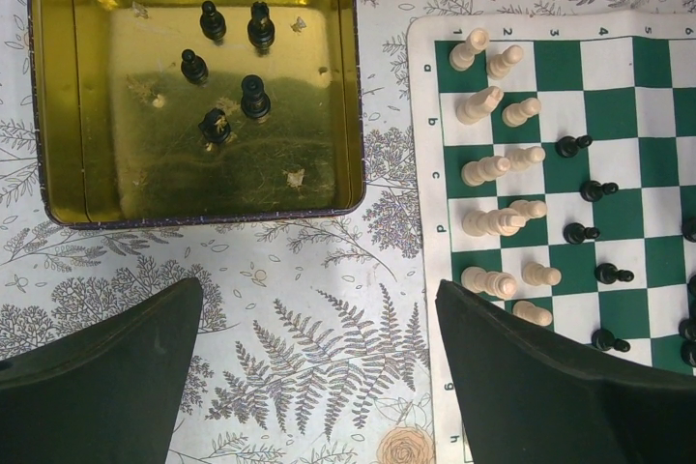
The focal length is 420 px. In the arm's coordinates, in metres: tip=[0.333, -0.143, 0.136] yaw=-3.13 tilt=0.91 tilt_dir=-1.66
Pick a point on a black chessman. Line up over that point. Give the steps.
Black chessman: pixel (610, 275)
Where the gripper would land: (297, 270)
Offset right in the picture ≈ 0.221 m
Offset up in the picture ≈ -0.003 m
Picture right, in the arm's axes = (cos(yaw), sin(yaw)) = (cos(-3.13), sin(-3.13)) = (-1.000, -0.012)
Picture up, in the arm's axes = (-sin(yaw), cos(yaw)) = (0.012, -1.000)
Move = offset right × picture right + offset up × picture up = 0.221 × (-1.000, -0.012) + (-0.003) × (0.012, -1.000) = (-0.221, 0.000) m
New position = tip + move = (0.333, -0.143) + (-0.221, 0.000) = (0.112, -0.143) m
Distance to move = √((-0.221)² + 0.000²) = 0.221 m
Already lined up (within 0.02 m)? 0.221 ≥ 0.02, so no
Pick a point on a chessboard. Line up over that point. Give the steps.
Chessboard: pixel (624, 72)
Where the gripper would land: (297, 270)
Offset right in the picture ≈ 0.239 m
Offset up in the picture ≈ 0.146 m
Picture right, in the arm's axes = (cos(yaw), sin(yaw)) = (cos(-3.13), sin(-3.13)) = (-1.000, -0.012)
Picture up, in the arm's axes = (-sin(yaw), cos(yaw)) = (0.012, -1.000)
Move = offset right × picture right + offset up × picture up = 0.239 × (-1.000, -0.012) + 0.146 × (0.012, -1.000) = (-0.237, -0.149) m
New position = tip + move = (0.333, -0.143) + (-0.237, -0.149) = (0.096, -0.292) m
Distance to move = √((-0.237)² + (-0.149)²) = 0.280 m
Already lined up (within 0.02 m)? 0.280 ≥ 0.02, so no
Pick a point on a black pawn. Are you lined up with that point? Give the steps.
Black pawn: pixel (602, 338)
Where the gripper would land: (297, 270)
Offset right in the picture ≈ 0.218 m
Offset up in the picture ≈ -0.049 m
Picture right, in the arm's axes = (cos(yaw), sin(yaw)) = (cos(-3.13), sin(-3.13)) = (-1.000, -0.012)
Picture up, in the arm's axes = (-sin(yaw), cos(yaw)) = (0.012, -1.000)
Move = offset right × picture right + offset up × picture up = 0.218 × (-1.000, -0.012) + (-0.049) × (0.012, -1.000) = (-0.219, 0.046) m
New position = tip + move = (0.333, -0.143) + (-0.219, 0.046) = (0.114, -0.097) m
Distance to move = √((-0.219)² + 0.046²) = 0.224 m
Lined up (within 0.02 m)? 0.224 ≥ 0.02, so no
